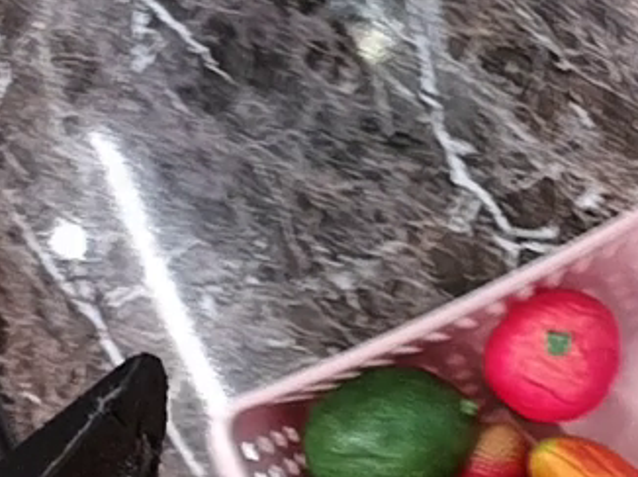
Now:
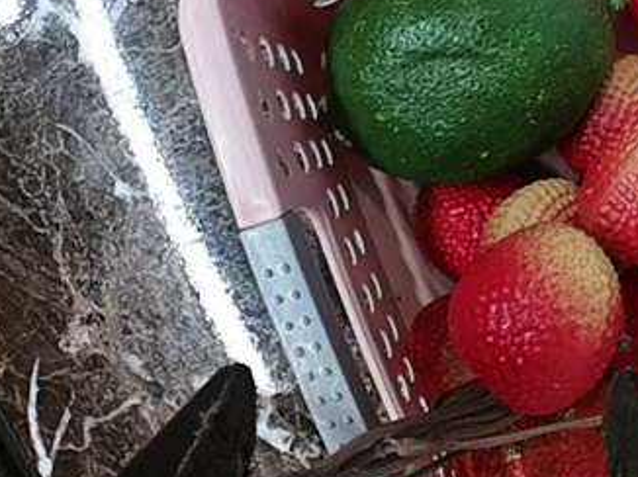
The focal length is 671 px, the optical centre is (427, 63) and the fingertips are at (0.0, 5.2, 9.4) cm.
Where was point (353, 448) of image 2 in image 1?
out of view
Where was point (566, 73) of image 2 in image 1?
[435, 461]
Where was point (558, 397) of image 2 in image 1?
out of view
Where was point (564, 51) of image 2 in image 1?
[432, 451]
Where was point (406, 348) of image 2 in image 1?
out of view
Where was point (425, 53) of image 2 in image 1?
[349, 454]
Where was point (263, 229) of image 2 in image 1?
out of view
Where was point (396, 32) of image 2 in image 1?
[333, 441]
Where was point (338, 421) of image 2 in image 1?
out of view
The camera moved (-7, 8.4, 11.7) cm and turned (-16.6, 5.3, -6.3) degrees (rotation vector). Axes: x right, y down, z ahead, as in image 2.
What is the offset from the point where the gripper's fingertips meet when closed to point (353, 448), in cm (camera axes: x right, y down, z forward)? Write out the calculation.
In image 1: out of view, so can't triangulate
Depth ≈ 12.6 cm
Right of the camera ≈ -1.6 cm
Down from the camera ≈ 8.2 cm
From the fingertips = (right, down, depth) - fingertips = (-1.6, 8.2, 12.6) - (0.0, 5.2, 9.4) = (-1.6, 3.0, 3.2) cm
Between the fingers? no
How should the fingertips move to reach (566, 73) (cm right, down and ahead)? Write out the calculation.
In image 1: (435, 461)
Lens distortion: significant, but it mostly cancels in the depth
Corrected for the turn = (435, 461) rotated by (16.6, -5.3, 6.3) degrees = (346, 228)
Shift in x = 346 - 566 = -220 px
Pixels from centre = 346 - 427 = -81 px
Depth = (focal length · move right - pixels from centre · move ahead) / shift = (671 · (-7) - (-81) · 11.7) / (-220) = (-4697 - (-947.7)) / (-220) = -3749.3 / (-220) = 17.0 cm
Right of the camera = (x - centre x) · depth / focal length = (566 - 427) · 17.0 / 671 = 3.5 cm
Down from the camera = (y - centre y) · depth / focal length = (73 - 63) · 17.0 / 671 = 0.3 cm
From the fingertips = (right, down, depth) - fingertips = (3.5, 0.3, 17.0) - (0.0, 5.2, 9.4) = (3.5, -4.9, 7.6) cm
Between the fingers? no
